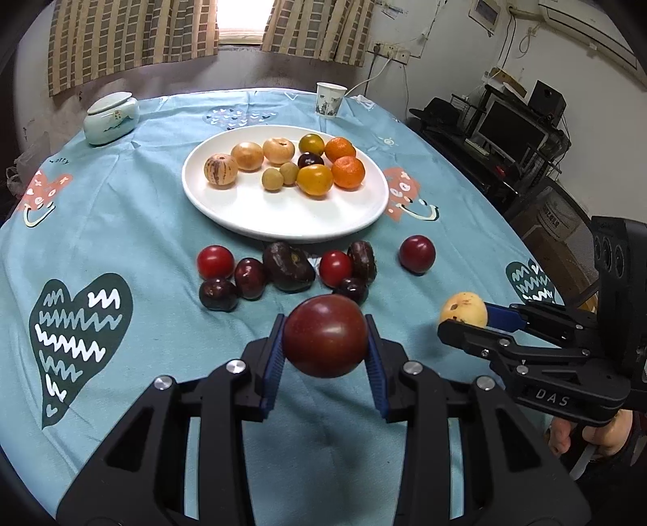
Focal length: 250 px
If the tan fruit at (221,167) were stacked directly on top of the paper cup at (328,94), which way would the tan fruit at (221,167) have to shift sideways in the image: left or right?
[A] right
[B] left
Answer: A
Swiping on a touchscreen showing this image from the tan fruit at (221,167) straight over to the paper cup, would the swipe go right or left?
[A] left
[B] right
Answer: B
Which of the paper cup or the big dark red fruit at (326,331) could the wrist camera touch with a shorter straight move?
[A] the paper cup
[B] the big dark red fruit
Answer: B
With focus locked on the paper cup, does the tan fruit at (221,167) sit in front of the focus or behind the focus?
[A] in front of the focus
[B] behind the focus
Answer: A
